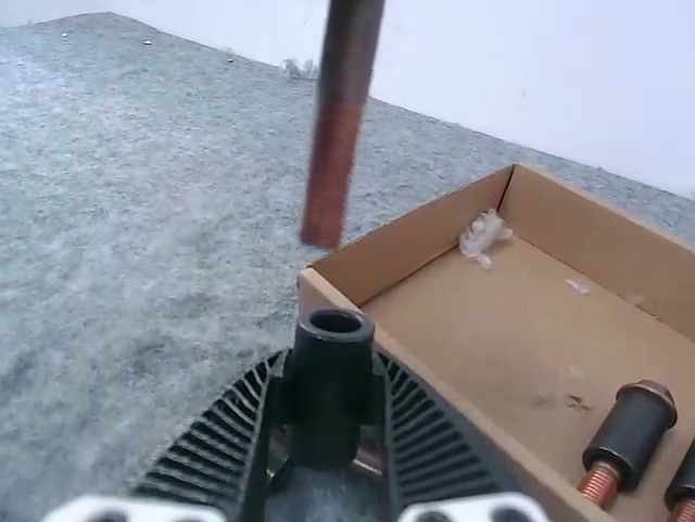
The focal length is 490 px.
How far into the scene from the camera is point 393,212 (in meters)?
0.300

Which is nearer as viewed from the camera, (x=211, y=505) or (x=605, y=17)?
(x=211, y=505)

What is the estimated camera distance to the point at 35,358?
18.0 centimetres

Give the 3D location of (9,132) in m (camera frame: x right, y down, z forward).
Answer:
(-0.230, -0.085, 0.321)

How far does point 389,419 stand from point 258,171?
0.787 feet

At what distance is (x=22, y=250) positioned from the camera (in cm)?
22.6

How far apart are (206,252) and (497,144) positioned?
0.280 m

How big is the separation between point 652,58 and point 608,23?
0.039m

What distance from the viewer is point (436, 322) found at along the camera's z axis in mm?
218

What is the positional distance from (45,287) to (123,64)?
12.93 inches

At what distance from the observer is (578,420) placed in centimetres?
18.5

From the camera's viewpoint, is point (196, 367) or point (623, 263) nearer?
point (196, 367)

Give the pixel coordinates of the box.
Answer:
[510,315]

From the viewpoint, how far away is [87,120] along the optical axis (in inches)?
13.74

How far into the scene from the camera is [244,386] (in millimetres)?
111

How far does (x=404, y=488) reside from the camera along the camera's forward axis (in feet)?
0.264

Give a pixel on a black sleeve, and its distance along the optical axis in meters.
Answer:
[328, 371], 0.112 meters

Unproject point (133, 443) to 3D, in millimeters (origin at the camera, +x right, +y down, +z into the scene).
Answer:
(-73, 58, 158)

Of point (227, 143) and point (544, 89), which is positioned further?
point (544, 89)
